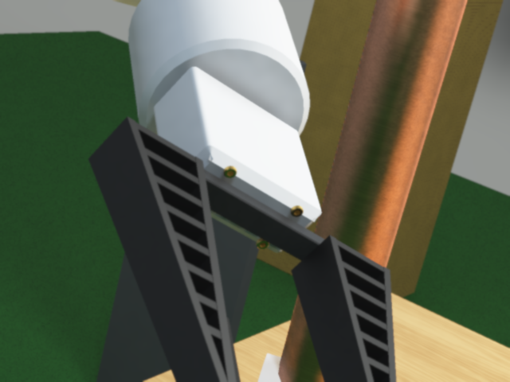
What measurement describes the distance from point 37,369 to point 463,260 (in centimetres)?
205.0

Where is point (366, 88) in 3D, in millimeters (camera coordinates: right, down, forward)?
(61, -56, 643)

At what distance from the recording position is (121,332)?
110.81 inches

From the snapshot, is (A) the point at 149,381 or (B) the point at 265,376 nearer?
(B) the point at 265,376

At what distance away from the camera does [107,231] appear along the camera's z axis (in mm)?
3894

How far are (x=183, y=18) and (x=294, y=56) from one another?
0.05 metres

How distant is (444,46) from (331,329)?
247 millimetres

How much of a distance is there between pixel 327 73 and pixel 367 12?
23.7 cm

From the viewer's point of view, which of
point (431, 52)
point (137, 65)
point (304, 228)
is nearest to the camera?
point (304, 228)

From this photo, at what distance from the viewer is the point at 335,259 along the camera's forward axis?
1.464ft

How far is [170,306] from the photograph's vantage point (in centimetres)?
36.5

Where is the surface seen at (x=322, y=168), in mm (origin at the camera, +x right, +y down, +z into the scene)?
(216, -73, 3794)

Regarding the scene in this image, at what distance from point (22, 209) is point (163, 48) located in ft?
11.48

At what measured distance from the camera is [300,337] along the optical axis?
0.72 metres

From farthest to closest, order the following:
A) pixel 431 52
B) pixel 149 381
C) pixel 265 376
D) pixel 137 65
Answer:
pixel 149 381, pixel 265 376, pixel 431 52, pixel 137 65

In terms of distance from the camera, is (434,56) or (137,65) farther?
(434,56)

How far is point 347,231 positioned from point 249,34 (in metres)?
0.22

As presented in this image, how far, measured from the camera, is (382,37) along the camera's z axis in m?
0.63

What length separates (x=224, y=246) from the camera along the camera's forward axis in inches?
102.80

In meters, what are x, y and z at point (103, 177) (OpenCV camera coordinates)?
(-0.052, -0.005, 0.406)

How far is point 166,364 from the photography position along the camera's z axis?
9.023 ft

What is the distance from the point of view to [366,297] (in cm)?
44.3

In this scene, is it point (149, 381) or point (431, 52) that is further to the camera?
point (149, 381)
